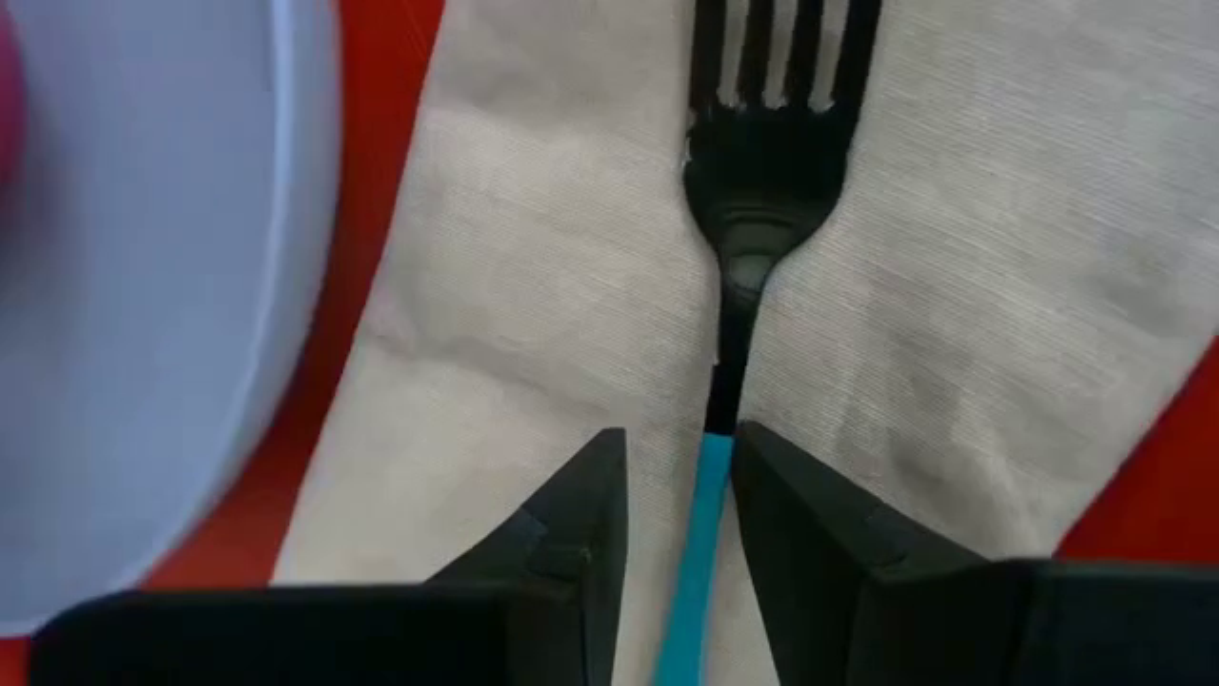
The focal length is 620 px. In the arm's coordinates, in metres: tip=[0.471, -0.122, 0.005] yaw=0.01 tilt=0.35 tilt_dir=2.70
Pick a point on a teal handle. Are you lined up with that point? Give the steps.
Teal handle: pixel (703, 524)
Spot straight below the gripper: (682, 448)
Offset right in the picture ≈ 0.006 m
Offset up in the picture ≈ -0.010 m
Picture right, in the arm's axes = (cos(yaw), sin(yaw)) = (cos(0.01), sin(0.01)) = (1.000, 0.010)
Picture up, in the arm's axes = (-sin(yaw), cos(yaw)) = (-0.010, 1.000)
Move = offset right × picture right + offset up × picture up = 0.006 × (1.000, 0.010) + (-0.010) × (-0.010, 1.000) = (0.006, -0.010) m
Target = tip + move = (0.471, -0.122) + (0.006, -0.010) = (0.477, -0.132) m
Length of the move = √(0.006² + (-0.010)²) = 0.012 m
Lined up (within 0.02 m)? 0.012 < 0.02, so yes
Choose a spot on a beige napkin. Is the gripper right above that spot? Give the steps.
Beige napkin: pixel (515, 286)
Spot straight below the gripper: (682, 448)
Offset right in the picture ≈ -0.026 m
Offset up in the picture ≈ 0.028 m
Picture right, in the arm's axes = (cos(yaw), sin(yaw)) = (cos(0.01), sin(0.01)) = (1.000, 0.010)
Picture up, in the arm's axes = (-sin(yaw), cos(yaw)) = (-0.010, 1.000)
Move = offset right × picture right + offset up × picture up = -0.026 × (1.000, 0.010) + 0.028 × (-0.010, 1.000) = (-0.026, 0.028) m
Target = tip + move = (0.471, -0.122) + (-0.026, 0.028) = (0.445, -0.094) m
Length of the move = √((-0.026)² + 0.028²) = 0.038 m
Lined up (within 0.02 m)? 0.038 ≥ 0.02, so no
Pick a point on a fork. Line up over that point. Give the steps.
Fork: pixel (764, 172)
Spot straight below the gripper: (682, 448)
Offset right in the picture ≈ 0.012 m
Offset up in the picture ≈ 0.046 m
Picture right, in the arm's axes = (cos(yaw), sin(yaw)) = (cos(0.01), sin(0.01)) = (1.000, 0.010)
Picture up, in the arm's axes = (-sin(yaw), cos(yaw)) = (-0.010, 1.000)
Move = offset right × picture right + offset up × picture up = 0.012 × (1.000, 0.010) + 0.046 × (-0.010, 1.000) = (0.012, 0.046) m
Target = tip + move = (0.471, -0.122) + (0.012, 0.046) = (0.483, -0.076) m
Length of the move = √(0.012² + 0.046²) = 0.048 m
Already lined up (within 0.02 m)? 0.048 ≥ 0.02, so no
